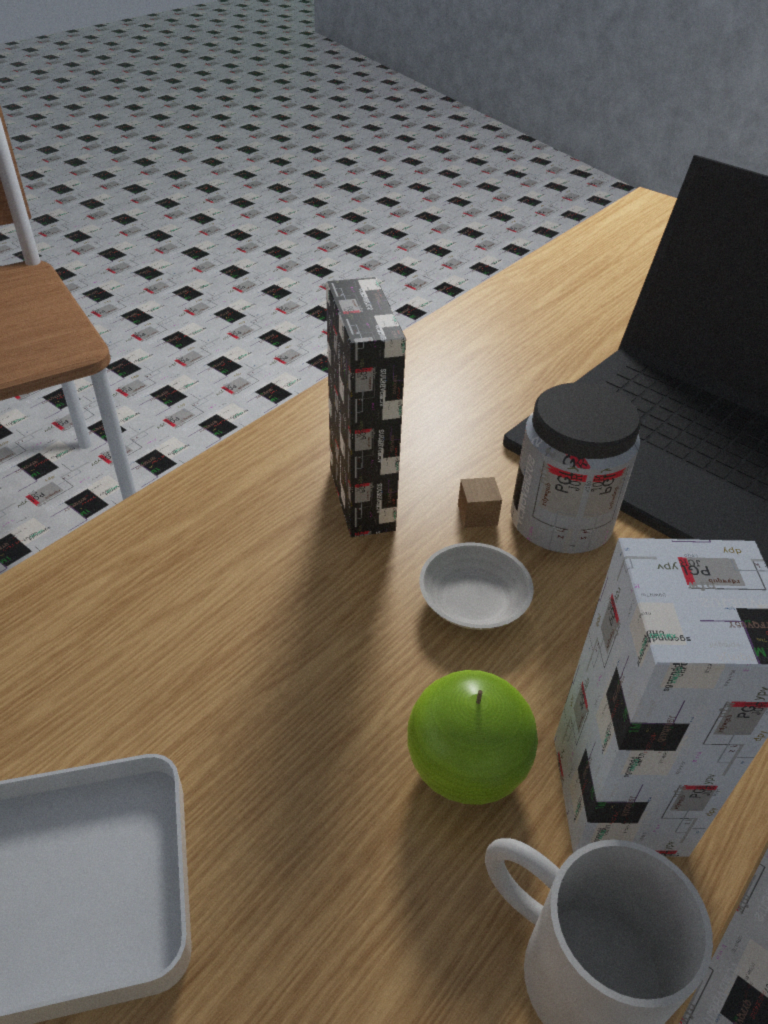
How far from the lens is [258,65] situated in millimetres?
4198

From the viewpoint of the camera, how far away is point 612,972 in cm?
41.4

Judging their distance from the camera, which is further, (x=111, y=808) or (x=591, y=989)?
(x=111, y=808)

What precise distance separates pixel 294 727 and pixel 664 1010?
0.26 m

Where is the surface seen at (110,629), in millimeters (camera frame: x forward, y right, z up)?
(569, -192, -83)

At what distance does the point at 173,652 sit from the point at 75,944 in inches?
7.41

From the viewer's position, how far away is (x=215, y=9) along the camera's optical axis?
5047mm

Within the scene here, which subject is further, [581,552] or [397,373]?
[581,552]

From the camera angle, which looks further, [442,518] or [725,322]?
[725,322]

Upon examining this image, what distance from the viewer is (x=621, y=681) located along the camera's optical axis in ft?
1.25

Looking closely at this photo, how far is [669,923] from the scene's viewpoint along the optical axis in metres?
0.39

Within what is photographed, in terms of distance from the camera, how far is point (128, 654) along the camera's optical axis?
554mm

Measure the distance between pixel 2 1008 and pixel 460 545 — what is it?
39.2cm

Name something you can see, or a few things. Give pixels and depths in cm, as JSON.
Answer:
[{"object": "bowl", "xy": [476, 585], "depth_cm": 60.3}, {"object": "box", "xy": [364, 402], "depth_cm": 55.4}]

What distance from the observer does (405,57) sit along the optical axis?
4083 mm

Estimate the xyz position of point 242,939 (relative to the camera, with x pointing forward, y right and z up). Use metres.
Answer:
(0.424, -0.074, -0.224)

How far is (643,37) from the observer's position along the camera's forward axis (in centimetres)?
288.5

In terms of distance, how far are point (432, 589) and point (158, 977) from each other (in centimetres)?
29.9
